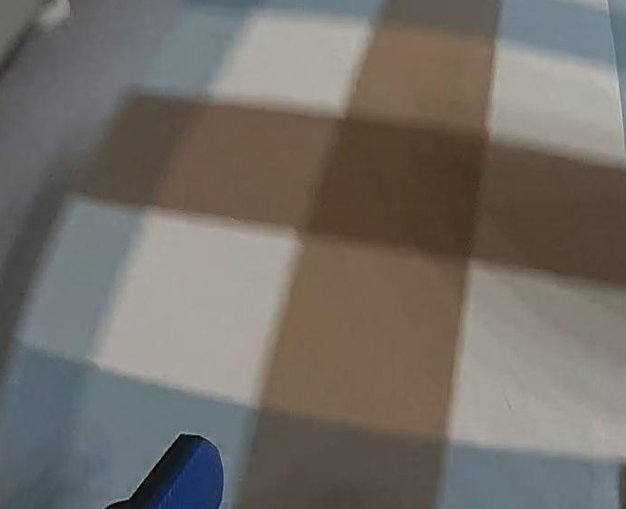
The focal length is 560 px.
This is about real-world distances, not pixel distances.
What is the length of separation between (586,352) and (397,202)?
0.287 feet

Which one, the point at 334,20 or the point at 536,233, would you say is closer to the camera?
the point at 536,233

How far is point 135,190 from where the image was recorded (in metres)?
0.22

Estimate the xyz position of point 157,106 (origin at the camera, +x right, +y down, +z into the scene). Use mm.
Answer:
(-73, -67, 245)

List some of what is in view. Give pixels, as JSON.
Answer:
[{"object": "glass tabletop", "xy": [359, 308]}]

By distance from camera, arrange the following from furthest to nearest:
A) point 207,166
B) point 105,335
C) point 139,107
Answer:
point 139,107 → point 207,166 → point 105,335

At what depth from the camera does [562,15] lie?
26.2 centimetres

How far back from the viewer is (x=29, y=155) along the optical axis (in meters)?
0.72

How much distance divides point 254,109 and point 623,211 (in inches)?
6.27

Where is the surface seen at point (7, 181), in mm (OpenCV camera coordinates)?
(-436, -105, 706)

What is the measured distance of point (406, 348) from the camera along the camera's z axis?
17.9 centimetres

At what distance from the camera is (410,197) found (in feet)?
0.68

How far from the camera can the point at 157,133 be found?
0.777 feet

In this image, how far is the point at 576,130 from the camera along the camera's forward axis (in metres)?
0.22

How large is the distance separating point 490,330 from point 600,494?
6.6 centimetres

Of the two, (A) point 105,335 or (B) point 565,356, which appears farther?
(A) point 105,335

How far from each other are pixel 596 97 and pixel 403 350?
154 millimetres

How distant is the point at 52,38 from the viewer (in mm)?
861
